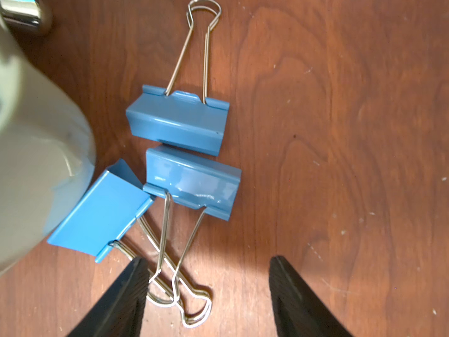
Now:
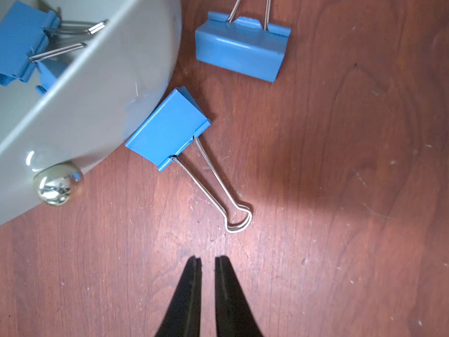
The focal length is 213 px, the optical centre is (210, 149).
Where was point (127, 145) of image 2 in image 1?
[50, 241]
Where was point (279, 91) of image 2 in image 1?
[224, 164]
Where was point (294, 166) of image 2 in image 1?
[247, 243]
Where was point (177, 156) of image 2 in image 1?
[119, 240]
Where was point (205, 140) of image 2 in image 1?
[151, 218]
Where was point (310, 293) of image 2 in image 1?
out of view
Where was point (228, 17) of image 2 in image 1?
[165, 90]
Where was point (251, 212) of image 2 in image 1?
[210, 299]
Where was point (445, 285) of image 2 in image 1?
out of view
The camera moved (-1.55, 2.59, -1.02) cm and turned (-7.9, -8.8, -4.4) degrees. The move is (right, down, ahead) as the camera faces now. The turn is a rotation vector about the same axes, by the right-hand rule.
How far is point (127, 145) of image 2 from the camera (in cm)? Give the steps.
Same point in image 1: (50, 241)
Lens distortion: small, but non-square pixels can throw off triangulation
Depth by eye ≈ 14.2 cm
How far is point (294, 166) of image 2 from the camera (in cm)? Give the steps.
Same point in image 1: (247, 243)
Lens distortion: small, but non-square pixels can throw off triangulation
Depth by eye ≈ 13.4 cm
